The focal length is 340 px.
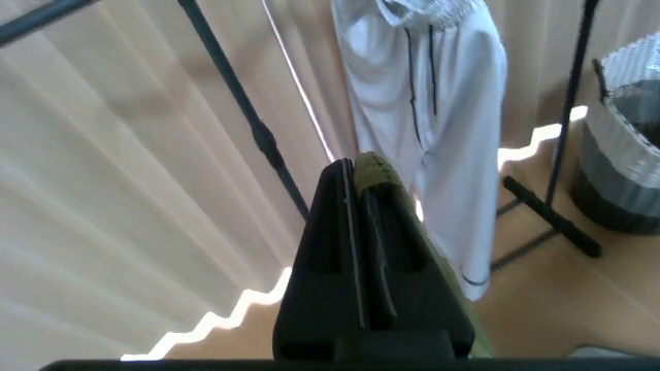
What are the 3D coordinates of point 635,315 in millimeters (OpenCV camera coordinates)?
(836, 361, 889)

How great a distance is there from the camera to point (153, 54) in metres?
0.601

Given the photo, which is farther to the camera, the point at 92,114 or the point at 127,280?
the point at 127,280

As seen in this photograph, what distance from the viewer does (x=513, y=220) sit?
3.778 feet

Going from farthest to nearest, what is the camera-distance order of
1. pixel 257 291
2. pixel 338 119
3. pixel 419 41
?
1. pixel 257 291
2. pixel 338 119
3. pixel 419 41

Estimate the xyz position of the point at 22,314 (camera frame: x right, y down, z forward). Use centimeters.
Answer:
(-77.8, 33.8, 84.1)

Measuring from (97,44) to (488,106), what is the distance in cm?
63.2

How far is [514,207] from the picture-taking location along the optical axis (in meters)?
1.178

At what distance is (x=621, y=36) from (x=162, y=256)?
5.000 feet

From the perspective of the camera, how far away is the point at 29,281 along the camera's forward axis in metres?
0.790

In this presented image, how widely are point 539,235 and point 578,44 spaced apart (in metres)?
0.623

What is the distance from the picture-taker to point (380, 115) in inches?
28.25

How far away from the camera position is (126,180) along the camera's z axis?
72.8cm

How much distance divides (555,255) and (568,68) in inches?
23.45

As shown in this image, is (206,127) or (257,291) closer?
(206,127)

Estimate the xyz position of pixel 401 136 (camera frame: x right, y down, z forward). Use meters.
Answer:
(0.156, -0.098, 0.699)

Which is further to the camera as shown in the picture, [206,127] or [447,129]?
[206,127]

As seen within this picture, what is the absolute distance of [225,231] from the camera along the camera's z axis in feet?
3.044

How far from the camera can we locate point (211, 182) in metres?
0.817

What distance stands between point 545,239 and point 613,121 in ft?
1.415

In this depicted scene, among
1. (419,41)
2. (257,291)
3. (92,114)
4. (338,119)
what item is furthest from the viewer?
(257,291)

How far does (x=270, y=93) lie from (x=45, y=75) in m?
0.394

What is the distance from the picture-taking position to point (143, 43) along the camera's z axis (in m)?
0.585
